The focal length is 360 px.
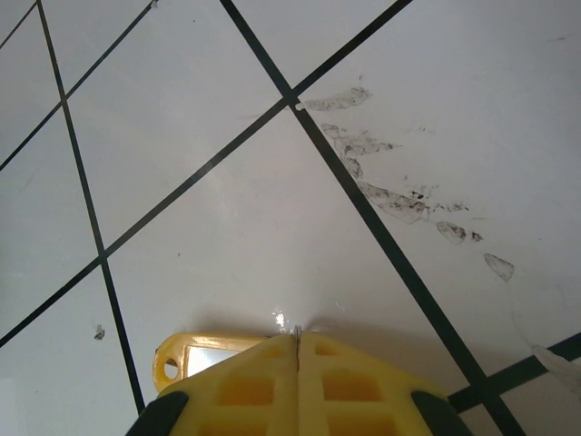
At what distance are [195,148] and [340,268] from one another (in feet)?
0.241

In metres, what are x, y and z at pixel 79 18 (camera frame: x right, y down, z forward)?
(-0.119, -0.115, 0.201)

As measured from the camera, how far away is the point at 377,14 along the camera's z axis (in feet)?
0.366

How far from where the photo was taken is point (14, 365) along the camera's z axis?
0.158 m

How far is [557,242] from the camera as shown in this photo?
0.256ft

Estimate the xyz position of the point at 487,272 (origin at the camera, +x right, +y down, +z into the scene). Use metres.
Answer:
(0.046, 0.012, 0.083)

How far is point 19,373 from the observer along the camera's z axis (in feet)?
0.509

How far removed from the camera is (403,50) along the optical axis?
0.344 feet

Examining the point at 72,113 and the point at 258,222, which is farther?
the point at 72,113

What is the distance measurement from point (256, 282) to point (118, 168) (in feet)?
0.289

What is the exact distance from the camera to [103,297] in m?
0.141

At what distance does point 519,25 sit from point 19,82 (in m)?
0.261

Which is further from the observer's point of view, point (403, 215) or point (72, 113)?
point (72, 113)

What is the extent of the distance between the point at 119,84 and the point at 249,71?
2.98 inches

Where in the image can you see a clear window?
(195, 354)

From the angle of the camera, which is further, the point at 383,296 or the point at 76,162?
the point at 76,162

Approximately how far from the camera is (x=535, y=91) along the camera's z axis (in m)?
0.086

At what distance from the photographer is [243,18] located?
0.139 metres
